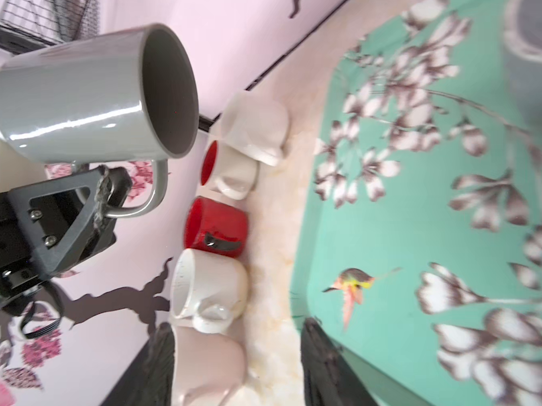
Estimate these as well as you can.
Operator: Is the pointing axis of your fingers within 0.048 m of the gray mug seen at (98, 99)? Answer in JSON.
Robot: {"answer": false}
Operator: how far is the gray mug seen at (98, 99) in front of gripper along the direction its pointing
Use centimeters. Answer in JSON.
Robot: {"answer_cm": 10}
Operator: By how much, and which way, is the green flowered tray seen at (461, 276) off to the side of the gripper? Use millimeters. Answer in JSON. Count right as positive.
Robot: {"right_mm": 147}
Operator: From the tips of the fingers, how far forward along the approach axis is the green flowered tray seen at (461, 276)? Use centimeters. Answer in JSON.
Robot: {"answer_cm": 7}
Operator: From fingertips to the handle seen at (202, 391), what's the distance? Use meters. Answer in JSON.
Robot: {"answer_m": 0.29}
